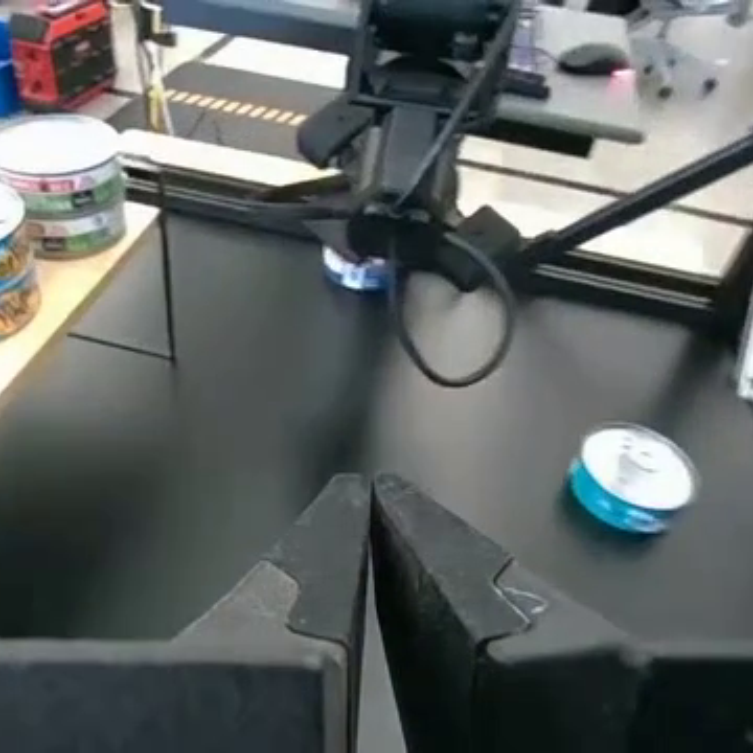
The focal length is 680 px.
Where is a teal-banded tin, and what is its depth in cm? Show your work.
Location: (632, 471)
Edges: (580, 452), (686, 505)
Size in the image = √((686 − 580)² + (505 − 452)²) = 119 px
True size ≈ 8.3 cm
Distance from the camera = focal length × true size ÷ size in the image = 680 × 8.3 ÷ 119 = 47.4 cm
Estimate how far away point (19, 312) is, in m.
0.401
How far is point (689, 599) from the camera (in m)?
0.475
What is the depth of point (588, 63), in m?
1.190
